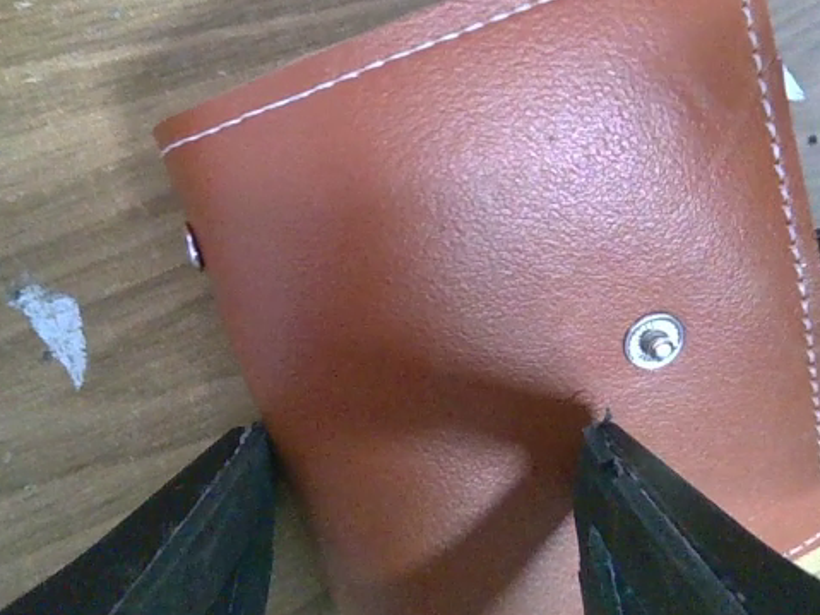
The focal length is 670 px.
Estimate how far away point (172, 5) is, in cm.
9.4
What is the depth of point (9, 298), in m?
0.086
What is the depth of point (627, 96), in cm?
8.1
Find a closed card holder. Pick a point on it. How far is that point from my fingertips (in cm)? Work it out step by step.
Where the fingertips would meet: pixel (422, 467), depth ≈ 9.5 cm
Closed card holder: pixel (522, 254), depth ≈ 8.4 cm
Ahead = object depth - fingertip depth = 8.4 - 9.5 = -1.1 cm
Right of the fingertips ≈ 1.2 cm
Down from the fingertips ≈ -3.1 cm
Total distance = √(ahead² + right² + down²) = √((-1.1)² + 1.2² + (-3.1)²) = 3.5 cm
